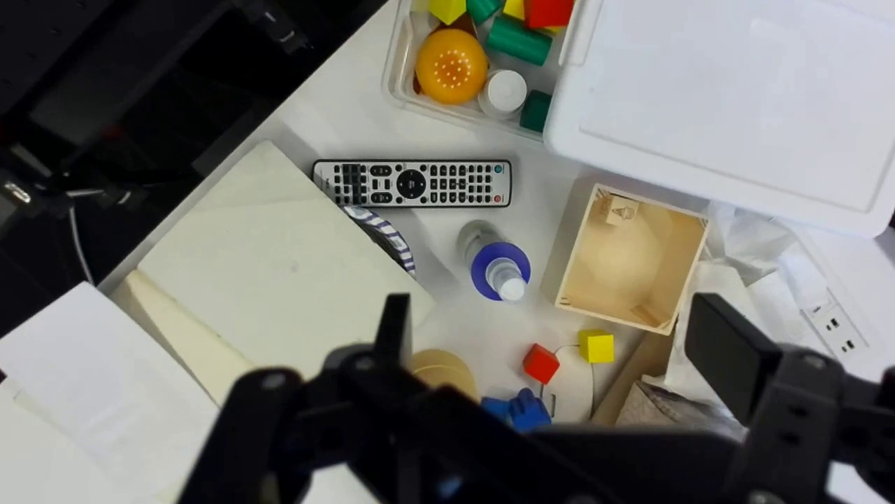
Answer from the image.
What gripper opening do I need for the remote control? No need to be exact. Just about 49 mm.
